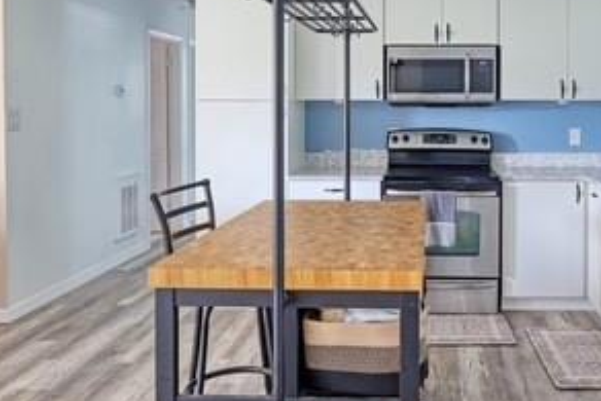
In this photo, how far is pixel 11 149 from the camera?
442 centimetres

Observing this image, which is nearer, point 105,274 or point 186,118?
point 105,274

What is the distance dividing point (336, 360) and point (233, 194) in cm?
290

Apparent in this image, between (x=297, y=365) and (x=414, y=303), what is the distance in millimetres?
347

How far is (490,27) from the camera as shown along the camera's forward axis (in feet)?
13.9

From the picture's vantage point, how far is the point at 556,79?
13.8 feet

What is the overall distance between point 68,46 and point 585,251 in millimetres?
3791

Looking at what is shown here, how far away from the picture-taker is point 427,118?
4.74 m

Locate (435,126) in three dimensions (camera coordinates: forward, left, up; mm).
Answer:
(4729, -981, 536)

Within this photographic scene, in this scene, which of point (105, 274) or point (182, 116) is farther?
point (182, 116)

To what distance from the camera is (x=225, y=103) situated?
4571 millimetres

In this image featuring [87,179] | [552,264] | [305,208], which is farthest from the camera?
[87,179]

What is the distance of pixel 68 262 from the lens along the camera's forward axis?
5127 mm

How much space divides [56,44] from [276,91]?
3.64 metres

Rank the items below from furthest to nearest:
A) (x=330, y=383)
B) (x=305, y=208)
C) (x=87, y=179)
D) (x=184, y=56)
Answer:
(x=184, y=56), (x=87, y=179), (x=305, y=208), (x=330, y=383)

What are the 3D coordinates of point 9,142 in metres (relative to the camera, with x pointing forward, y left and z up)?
(4.40, 1.73, 0.38)

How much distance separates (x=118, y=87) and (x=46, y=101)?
0.96 meters

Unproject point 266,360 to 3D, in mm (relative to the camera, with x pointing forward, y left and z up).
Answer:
(2646, 108, -586)

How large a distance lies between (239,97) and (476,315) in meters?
2.10

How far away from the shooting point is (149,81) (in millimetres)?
6178

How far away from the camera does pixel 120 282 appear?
5.28 meters

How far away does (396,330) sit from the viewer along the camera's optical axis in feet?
5.73

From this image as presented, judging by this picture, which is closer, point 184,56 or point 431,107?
point 431,107
